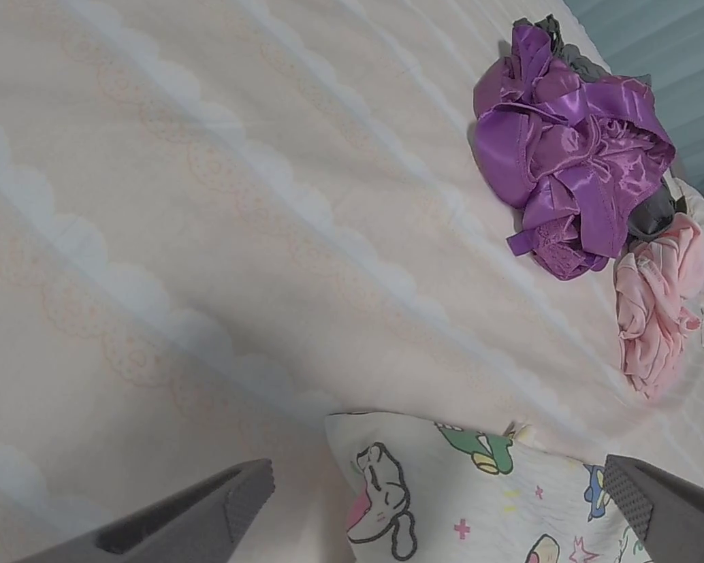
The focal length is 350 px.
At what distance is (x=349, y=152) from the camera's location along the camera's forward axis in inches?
7.33

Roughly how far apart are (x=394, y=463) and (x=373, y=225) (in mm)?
115

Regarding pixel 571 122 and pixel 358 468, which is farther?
pixel 571 122

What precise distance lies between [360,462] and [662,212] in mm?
438

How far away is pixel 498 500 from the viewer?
0.392 ft

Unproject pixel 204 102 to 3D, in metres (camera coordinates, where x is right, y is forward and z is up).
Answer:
(-0.070, 0.151, 0.080)

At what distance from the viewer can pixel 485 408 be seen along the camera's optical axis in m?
0.187

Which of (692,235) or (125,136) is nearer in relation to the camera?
(125,136)

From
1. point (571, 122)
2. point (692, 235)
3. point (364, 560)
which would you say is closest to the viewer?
point (364, 560)

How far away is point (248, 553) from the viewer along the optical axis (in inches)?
4.43

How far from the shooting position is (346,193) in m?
0.179

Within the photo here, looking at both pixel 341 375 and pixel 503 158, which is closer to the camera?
pixel 341 375

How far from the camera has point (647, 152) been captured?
0.980 ft

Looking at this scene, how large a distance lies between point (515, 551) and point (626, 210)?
347 mm

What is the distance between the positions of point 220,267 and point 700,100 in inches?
67.83

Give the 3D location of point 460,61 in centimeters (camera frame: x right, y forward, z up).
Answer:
(8.8, 27.6, 19.9)

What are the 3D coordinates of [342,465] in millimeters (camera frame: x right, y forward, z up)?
(-6, 129, -71)

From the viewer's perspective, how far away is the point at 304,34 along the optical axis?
0.191 meters

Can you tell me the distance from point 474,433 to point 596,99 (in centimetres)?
37.1

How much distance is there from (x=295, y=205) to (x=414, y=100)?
129mm

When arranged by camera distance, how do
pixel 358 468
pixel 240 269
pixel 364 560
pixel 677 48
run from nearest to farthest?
pixel 364 560 < pixel 358 468 < pixel 240 269 < pixel 677 48

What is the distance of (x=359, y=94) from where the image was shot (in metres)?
0.201

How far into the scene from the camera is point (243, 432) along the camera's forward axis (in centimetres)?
12.8
